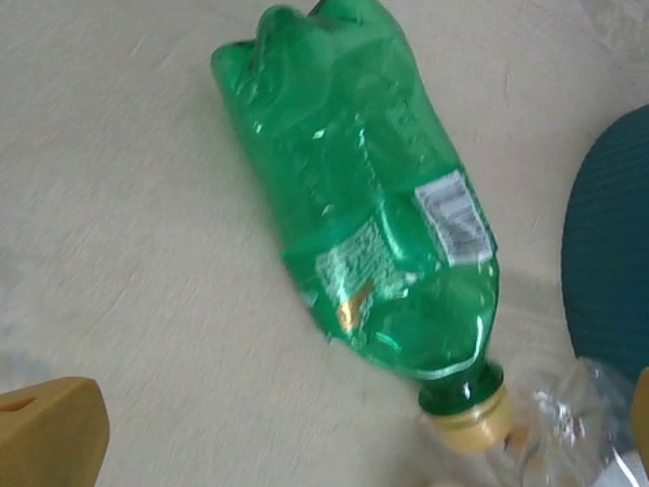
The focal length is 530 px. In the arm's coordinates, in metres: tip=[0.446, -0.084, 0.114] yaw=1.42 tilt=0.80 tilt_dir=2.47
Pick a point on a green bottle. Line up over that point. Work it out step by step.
Green bottle: pixel (387, 240)
Where the gripper would land: (234, 359)
Error right in the picture ~ 0.038 m
Error up in the picture ~ 0.038 m
Picture right, in the arm's axes = (cos(yaw), sin(yaw)) = (cos(1.42), sin(1.42)) = (0.150, 0.989)
Picture up, in the arm's axes = (-sin(yaw), cos(yaw)) = (-0.989, 0.150)
Move = error right * picture right + error up * picture up = 0.038 * (0.150, 0.989) + 0.038 * (-0.989, 0.150) = (-0.032, 0.043) m
Goal = tip + move = (0.446, -0.084) + (-0.032, 0.043) = (0.414, -0.041) m
Distance to move = sqrt((-0.032)**2 + 0.043**2) = 0.054 m
Lined up to begin with (within 0.02 m)? 0.054 >= 0.02, so no
